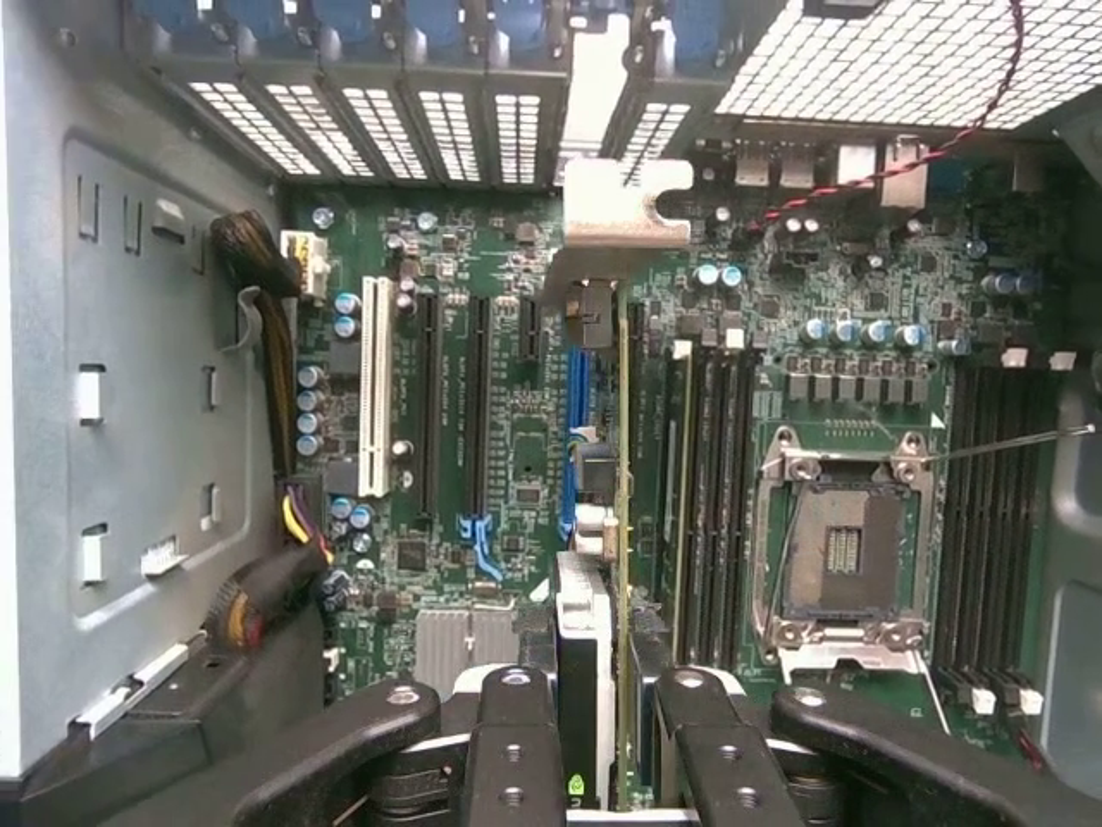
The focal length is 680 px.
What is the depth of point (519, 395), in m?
0.28
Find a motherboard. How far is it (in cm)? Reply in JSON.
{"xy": [844, 343], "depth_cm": 28.3}
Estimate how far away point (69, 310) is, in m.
0.15
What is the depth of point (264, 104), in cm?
19.0
